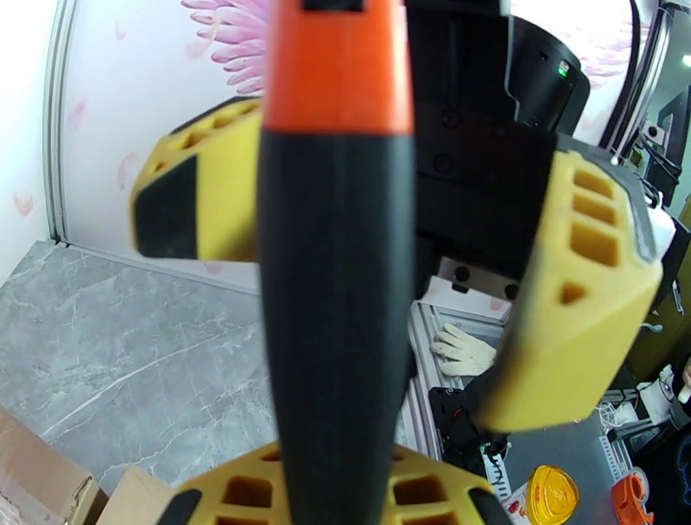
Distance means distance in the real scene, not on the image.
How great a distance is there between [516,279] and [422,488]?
8.0 centimetres

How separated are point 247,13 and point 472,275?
20.03 inches

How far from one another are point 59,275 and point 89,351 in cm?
17.8

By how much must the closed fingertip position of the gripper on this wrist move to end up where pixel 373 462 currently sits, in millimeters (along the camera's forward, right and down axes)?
(-46, 3, -23)

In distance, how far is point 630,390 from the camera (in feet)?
2.458

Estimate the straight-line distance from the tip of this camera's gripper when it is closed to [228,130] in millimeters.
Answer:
93

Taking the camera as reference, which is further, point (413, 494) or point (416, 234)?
point (416, 234)

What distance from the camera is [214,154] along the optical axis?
0.088 metres

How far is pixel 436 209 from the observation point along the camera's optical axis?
4.61 inches

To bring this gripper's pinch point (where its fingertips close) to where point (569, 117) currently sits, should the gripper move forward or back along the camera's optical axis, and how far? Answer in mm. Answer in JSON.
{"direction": "forward", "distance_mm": 68}

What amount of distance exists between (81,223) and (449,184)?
2.326 feet

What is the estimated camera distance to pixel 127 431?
1.139 ft

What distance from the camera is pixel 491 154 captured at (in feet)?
0.330

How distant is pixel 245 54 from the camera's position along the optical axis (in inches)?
17.88

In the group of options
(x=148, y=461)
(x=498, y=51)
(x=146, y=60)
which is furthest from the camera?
(x=146, y=60)

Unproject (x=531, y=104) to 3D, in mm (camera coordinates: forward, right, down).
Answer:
(144, 95, -81)

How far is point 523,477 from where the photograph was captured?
1.523ft

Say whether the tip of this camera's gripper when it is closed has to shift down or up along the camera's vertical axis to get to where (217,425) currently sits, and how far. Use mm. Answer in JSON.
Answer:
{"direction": "down", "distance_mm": 143}

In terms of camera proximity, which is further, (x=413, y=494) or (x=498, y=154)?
(x=498, y=154)

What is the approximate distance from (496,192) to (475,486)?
85 millimetres

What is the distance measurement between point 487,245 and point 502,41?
7.0 centimetres

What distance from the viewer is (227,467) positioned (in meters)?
0.069

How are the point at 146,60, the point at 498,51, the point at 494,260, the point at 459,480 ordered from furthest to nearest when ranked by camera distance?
the point at 146,60 > the point at 494,260 > the point at 498,51 > the point at 459,480

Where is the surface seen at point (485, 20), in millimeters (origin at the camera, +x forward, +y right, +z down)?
(87, 48, -81)

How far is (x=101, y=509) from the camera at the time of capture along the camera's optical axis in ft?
0.593

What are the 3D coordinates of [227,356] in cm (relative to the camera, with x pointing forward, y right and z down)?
(49.4, -15.6, 12.2)

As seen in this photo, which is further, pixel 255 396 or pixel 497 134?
pixel 255 396
